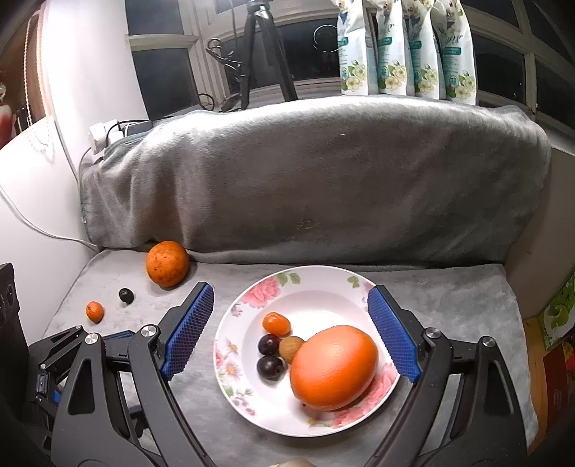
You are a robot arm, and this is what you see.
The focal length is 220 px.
(1) Which sits in front relative to the camera, the spot at (357, 306) or the spot at (196, 278)?
Solution: That's the spot at (357, 306).
(2) I wonder if the spot at (297, 405) is further away from the camera than the spot at (106, 255). True or false?
Solution: False
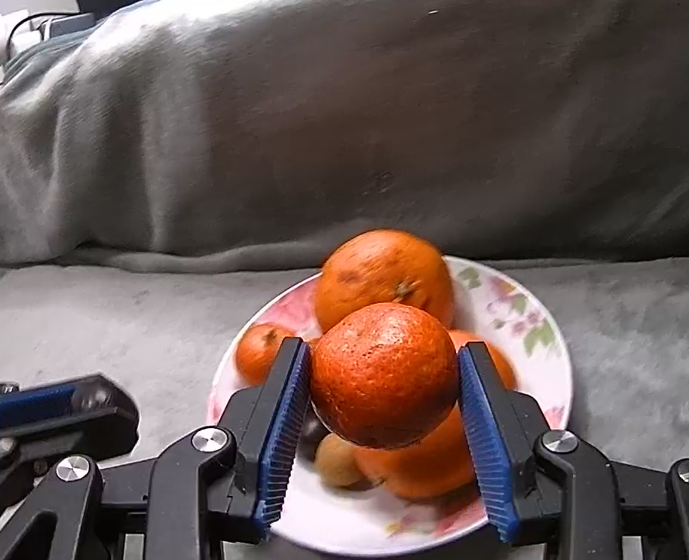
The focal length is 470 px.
(3) Which sits in front relative to the camera, the spot at (440, 470) or the spot at (302, 75)?
Solution: That's the spot at (440, 470).
(4) I wonder if the spot at (593, 374) is further away from the camera than the spot at (242, 310). True or false?
Solution: False
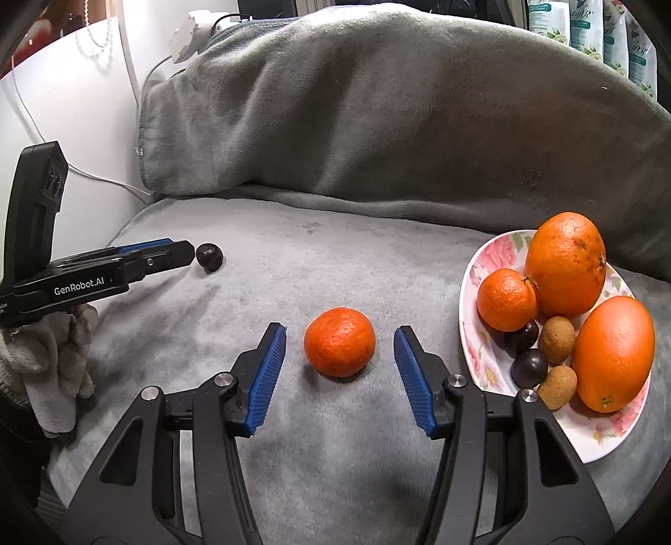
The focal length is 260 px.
(5) Which sits in front relative to the camera, the spot at (379, 285) or the spot at (189, 171)?
Solution: That's the spot at (379, 285).
(6) I wonder if the spot at (355, 141) is further away from the camera than the spot at (220, 404). True or false?
Solution: True
